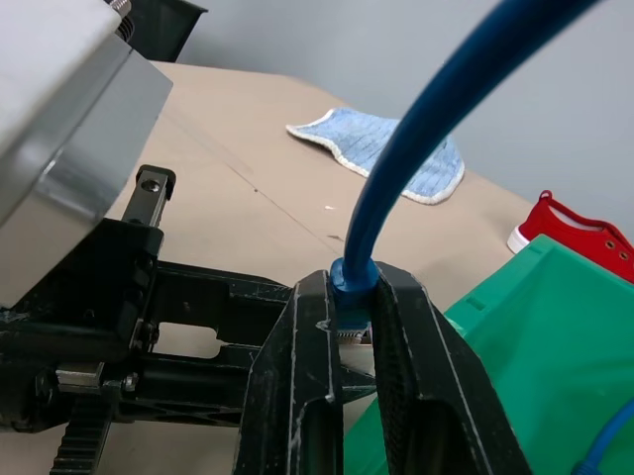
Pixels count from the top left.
- how far is it the spot at pixel x=504, y=237 to the spot at pixel x=577, y=236
[mm]
- Looks like 65 millimetres.
- how far is it the spot at pixel x=352, y=295 to the spot at pixel x=613, y=444
[mm]
- Looks like 193 millimetres.
- how far is it the spot at pixel x=430, y=332 to the spot at pixel x=362, y=214
[mm]
- Looks like 24 millimetres.
